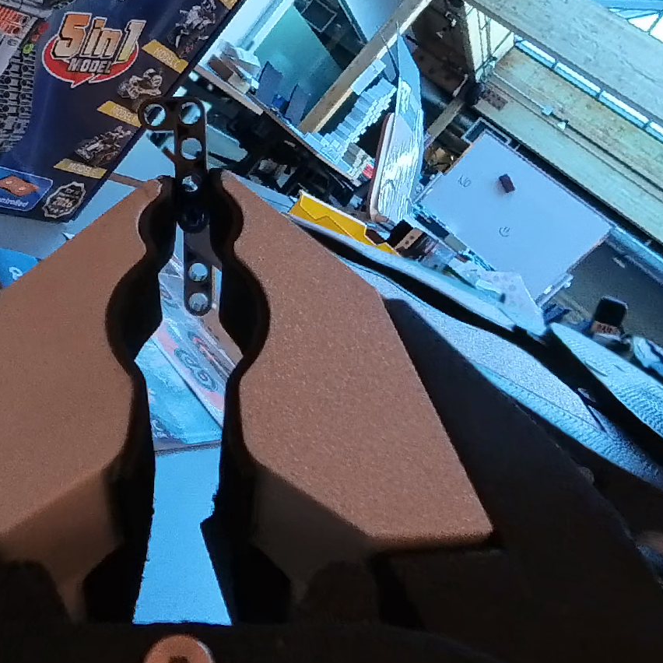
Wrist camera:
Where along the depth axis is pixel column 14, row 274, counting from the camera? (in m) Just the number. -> 0.281
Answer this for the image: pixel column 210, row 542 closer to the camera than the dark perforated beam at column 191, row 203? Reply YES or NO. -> NO
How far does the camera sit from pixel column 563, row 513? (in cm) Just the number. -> 7.6
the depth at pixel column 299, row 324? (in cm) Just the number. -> 9.2
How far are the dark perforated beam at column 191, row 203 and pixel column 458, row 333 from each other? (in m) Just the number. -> 0.070
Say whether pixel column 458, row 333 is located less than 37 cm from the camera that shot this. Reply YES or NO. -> YES
